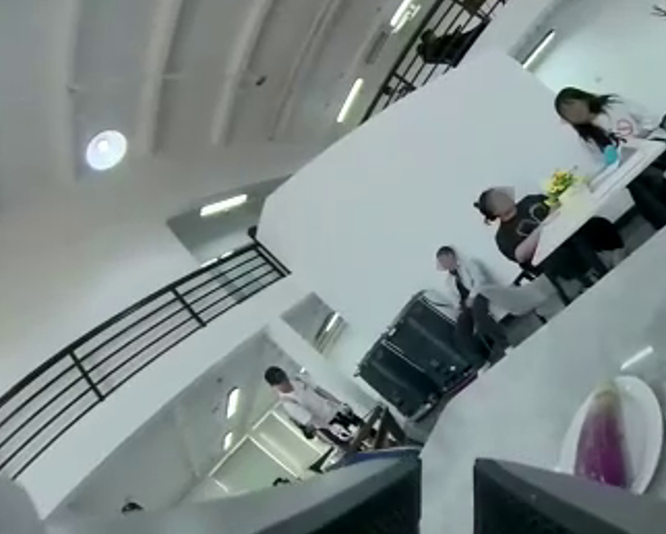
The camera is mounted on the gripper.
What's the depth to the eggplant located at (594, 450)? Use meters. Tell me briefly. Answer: Along the camera's viewing axis, the eggplant located at (594, 450) is 0.2 m out.
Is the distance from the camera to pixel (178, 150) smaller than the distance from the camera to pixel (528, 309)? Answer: Nope
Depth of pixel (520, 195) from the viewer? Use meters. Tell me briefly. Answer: Pixel (520, 195) is at a depth of 2.6 m.
